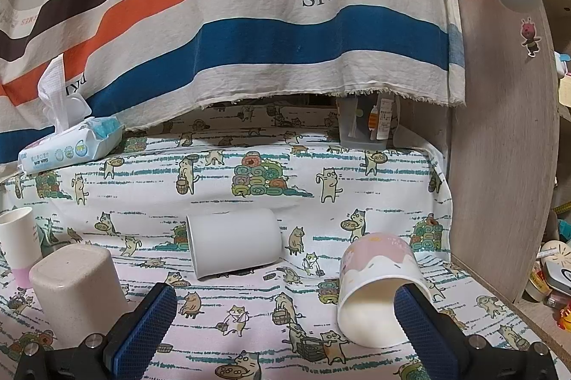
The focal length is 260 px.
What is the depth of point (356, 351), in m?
0.205
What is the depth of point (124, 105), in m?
0.370
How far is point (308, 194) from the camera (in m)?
0.366
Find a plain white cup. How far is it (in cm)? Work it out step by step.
Location: (242, 239)
Endpoints: (229, 212), (240, 269)
Span in pixels = √((240 - 229)² + (269 - 212)²) = 58 px
Real span ≈ 7.1 cm
Depth = focal length × real span / span in pixels = 260 × 7.1 / 58 = 31.8 cm
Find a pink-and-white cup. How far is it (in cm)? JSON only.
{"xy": [380, 262], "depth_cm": 20.2}
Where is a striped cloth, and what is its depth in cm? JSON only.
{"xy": [165, 17], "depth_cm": 29.1}
